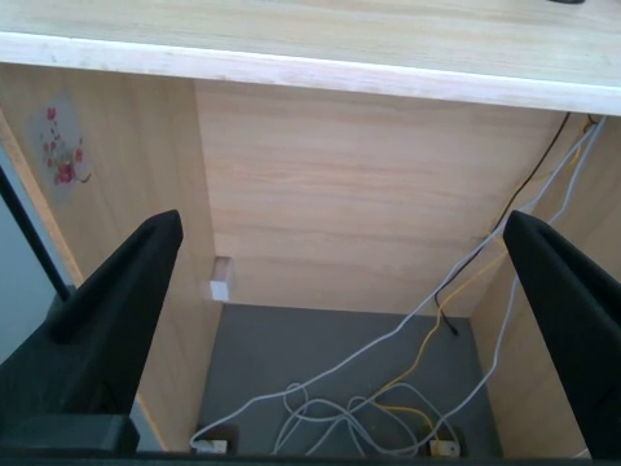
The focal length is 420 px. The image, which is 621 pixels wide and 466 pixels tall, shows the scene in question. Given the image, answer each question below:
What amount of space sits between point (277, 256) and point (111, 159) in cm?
63.5

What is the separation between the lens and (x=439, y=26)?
322 mm

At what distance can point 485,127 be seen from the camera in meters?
0.806

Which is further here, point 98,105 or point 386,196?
point 386,196

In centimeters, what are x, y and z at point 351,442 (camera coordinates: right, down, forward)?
(9.3, 48.6, 99.3)

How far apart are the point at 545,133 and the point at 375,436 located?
74.9cm

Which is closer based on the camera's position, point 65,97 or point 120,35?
point 120,35

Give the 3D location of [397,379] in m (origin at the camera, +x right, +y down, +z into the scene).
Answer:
(0.220, 0.375, 1.091)

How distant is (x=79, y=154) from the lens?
40.8 cm

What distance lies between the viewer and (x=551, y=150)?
825mm

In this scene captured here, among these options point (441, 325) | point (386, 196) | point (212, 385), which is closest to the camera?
point (386, 196)

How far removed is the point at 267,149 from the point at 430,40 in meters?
0.567

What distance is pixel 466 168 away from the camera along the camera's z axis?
2.860ft

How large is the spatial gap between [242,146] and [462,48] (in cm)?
59.0

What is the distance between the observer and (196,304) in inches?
34.96

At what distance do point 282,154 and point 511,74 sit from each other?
60.2cm

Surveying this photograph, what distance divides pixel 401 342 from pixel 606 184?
0.620 meters

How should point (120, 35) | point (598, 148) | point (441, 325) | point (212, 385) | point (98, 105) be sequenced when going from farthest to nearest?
1. point (441, 325)
2. point (212, 385)
3. point (598, 148)
4. point (98, 105)
5. point (120, 35)

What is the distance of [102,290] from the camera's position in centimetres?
9.8

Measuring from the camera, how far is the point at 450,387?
1.092 metres

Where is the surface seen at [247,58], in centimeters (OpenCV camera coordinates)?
(-4.1, -11.1, 27.9)

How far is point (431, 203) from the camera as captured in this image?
94.2 cm

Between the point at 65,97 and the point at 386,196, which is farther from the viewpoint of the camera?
the point at 386,196
